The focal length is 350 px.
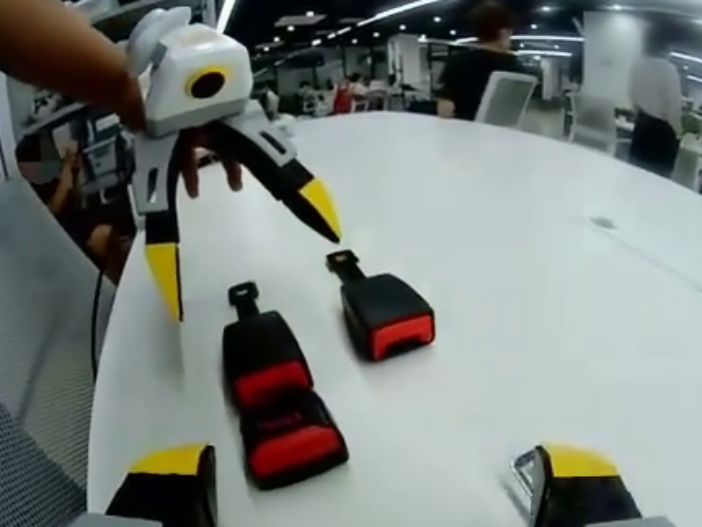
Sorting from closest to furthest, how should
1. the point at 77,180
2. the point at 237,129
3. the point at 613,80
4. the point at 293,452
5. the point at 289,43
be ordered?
the point at 293,452
the point at 237,129
the point at 77,180
the point at 613,80
the point at 289,43

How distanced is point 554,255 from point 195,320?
365mm

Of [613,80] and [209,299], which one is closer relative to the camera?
[209,299]

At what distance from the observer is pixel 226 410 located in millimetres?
199

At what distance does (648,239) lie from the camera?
1.137 ft

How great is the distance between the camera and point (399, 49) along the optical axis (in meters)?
5.032

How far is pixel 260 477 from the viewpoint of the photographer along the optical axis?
0.143m

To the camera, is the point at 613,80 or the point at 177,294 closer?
the point at 177,294

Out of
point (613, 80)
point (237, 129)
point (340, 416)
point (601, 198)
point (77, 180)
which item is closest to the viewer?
point (340, 416)

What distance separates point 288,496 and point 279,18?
674.3 centimetres

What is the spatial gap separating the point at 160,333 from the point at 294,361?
16.3 cm

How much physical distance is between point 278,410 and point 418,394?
0.086 metres

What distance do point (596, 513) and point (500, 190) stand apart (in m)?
0.534

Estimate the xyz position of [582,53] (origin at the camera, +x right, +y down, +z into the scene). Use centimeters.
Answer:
(300.3, -294.9, 320.5)

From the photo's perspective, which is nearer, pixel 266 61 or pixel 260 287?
pixel 260 287

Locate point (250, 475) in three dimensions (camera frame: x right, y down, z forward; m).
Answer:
(-0.056, 0.114, 0.157)

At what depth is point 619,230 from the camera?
14.52 inches

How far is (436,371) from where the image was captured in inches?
8.36

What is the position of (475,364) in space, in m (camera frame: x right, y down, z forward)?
(0.083, 0.066, 0.212)

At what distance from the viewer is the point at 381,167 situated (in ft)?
2.214

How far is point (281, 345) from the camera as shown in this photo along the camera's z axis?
8.07 inches

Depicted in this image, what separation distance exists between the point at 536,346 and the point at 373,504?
159 millimetres

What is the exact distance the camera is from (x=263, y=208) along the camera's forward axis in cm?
53.3
